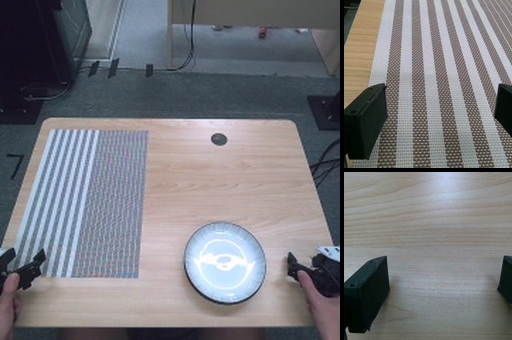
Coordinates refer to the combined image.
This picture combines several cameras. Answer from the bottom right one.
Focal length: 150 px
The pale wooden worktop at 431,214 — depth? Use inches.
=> 5.4 in
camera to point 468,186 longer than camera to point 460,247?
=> yes
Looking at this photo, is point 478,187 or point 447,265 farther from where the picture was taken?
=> point 478,187
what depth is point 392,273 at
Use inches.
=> 4.3 in
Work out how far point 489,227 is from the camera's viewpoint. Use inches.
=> 5.0 in
